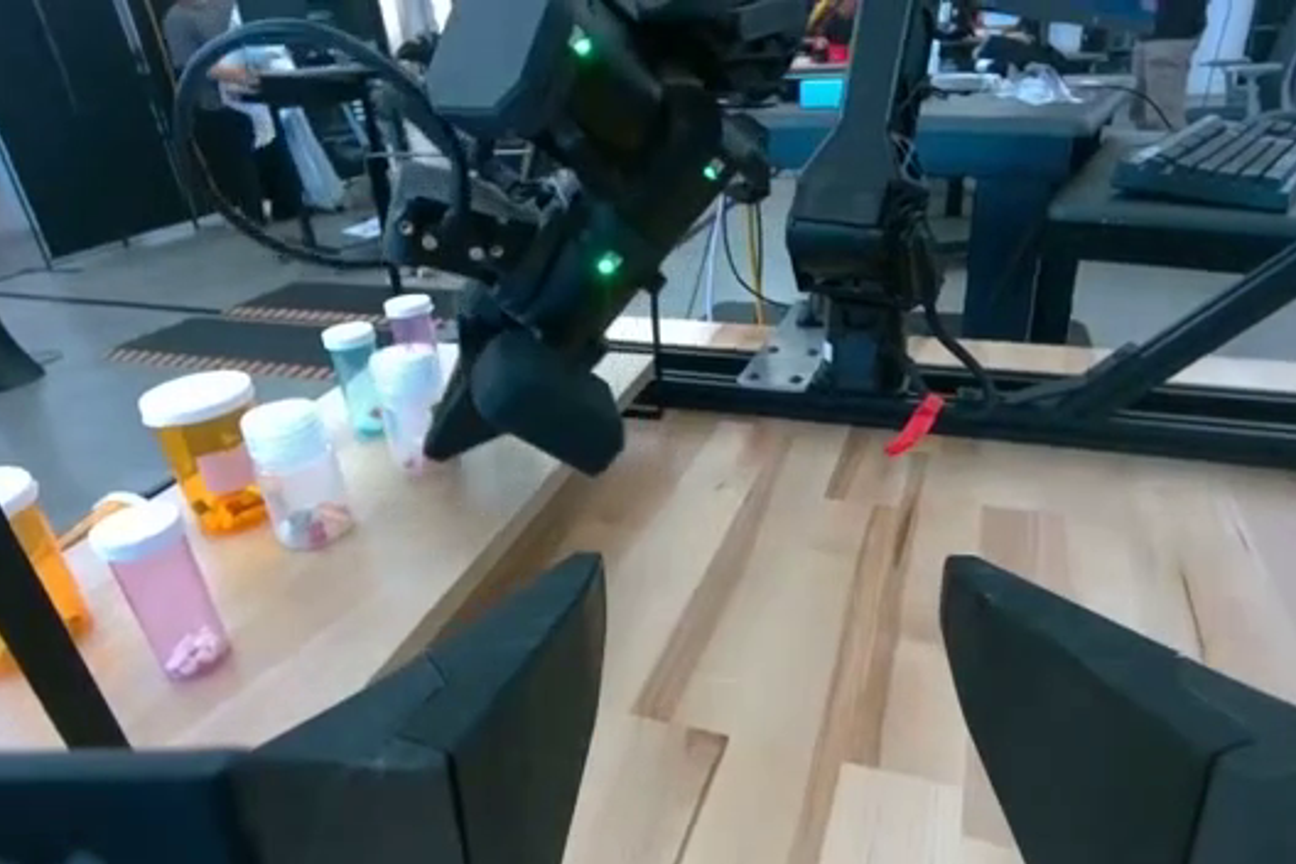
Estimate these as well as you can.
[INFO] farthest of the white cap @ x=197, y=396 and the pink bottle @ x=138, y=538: the white cap
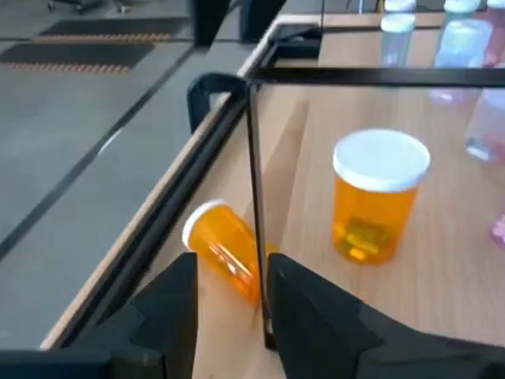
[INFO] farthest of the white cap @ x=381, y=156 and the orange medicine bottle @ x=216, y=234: the orange medicine bottle
